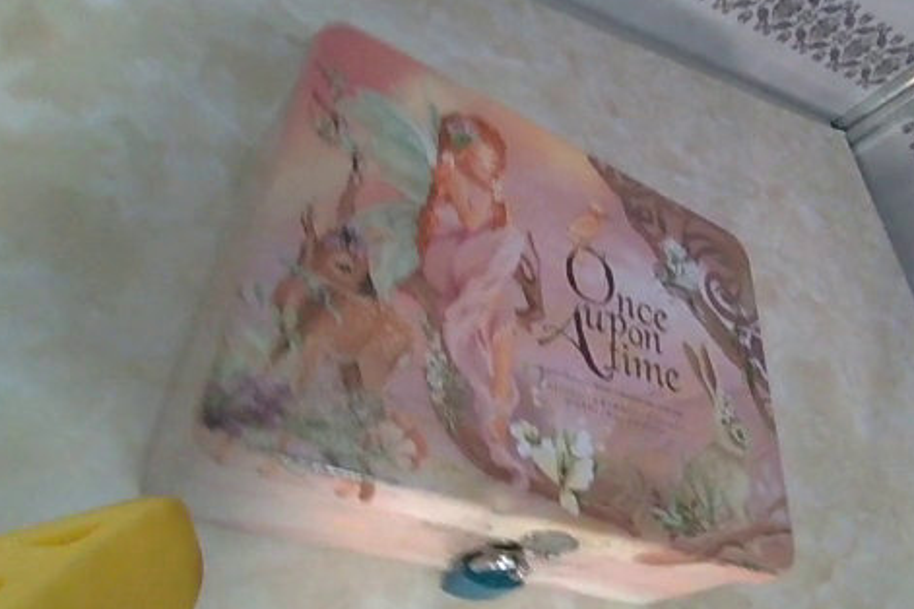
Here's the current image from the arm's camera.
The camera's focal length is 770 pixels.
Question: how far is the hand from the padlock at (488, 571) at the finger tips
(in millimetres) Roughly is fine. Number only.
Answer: 203

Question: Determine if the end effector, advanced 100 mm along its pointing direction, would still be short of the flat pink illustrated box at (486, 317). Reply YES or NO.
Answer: YES.

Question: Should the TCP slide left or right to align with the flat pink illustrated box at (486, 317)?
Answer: left

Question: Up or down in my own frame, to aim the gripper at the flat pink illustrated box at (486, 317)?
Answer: down

